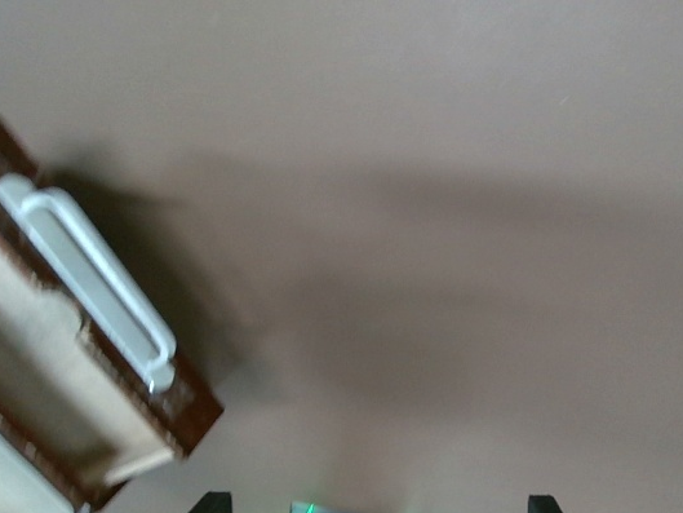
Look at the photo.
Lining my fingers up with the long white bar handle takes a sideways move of two hundred sixty-one millimetres to the left.
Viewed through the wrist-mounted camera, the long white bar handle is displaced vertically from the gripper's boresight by forty-two millimetres up.
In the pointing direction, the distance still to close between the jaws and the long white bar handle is two hundred sixty-seven millimetres.
